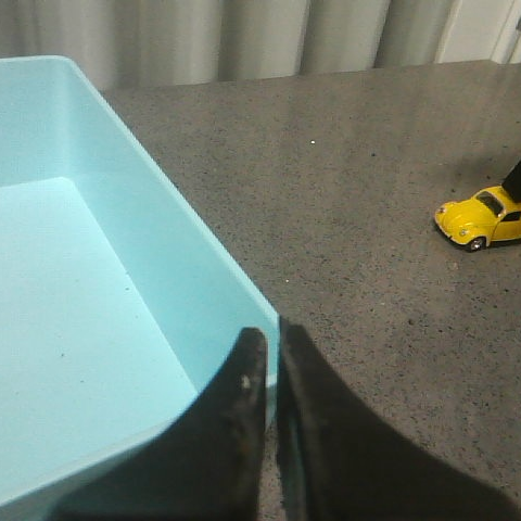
Question: Left of the end effector or right of it, where's the car? Return JSON.
Answer: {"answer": "right"}

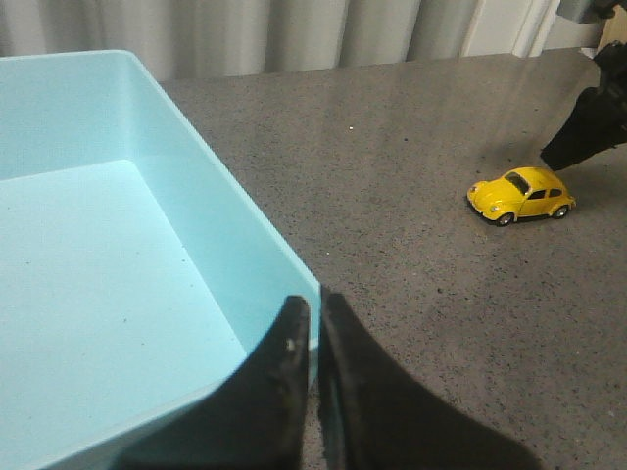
Question: Left of the end effector or right of it, where's the blue box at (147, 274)? Return JSON.
Answer: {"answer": "left"}

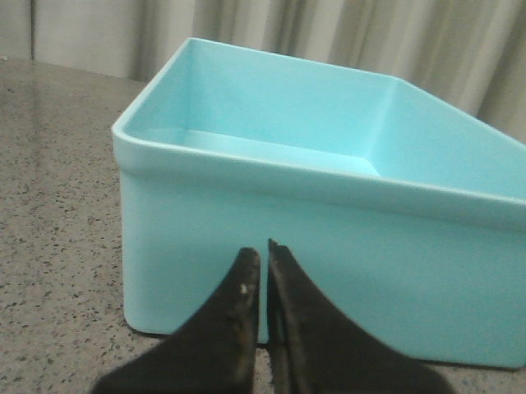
Question: Left of the end effector or right of it, where's the blue box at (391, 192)? Return JSON.
Answer: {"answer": "right"}

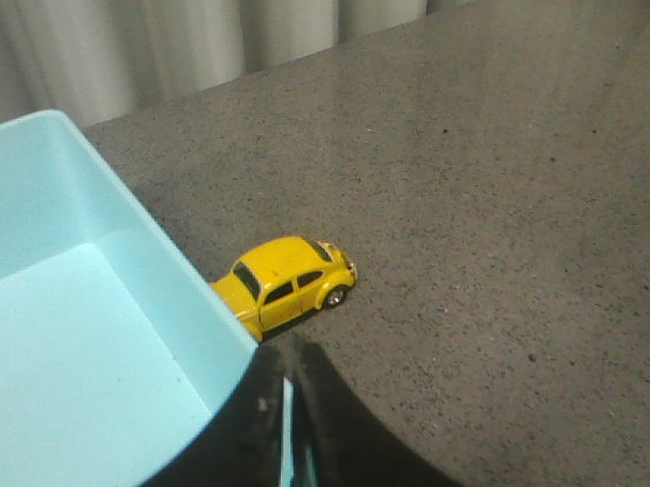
Question: Left of the end effector or right of it, where's the blue box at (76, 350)? Return JSON.
Answer: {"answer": "left"}

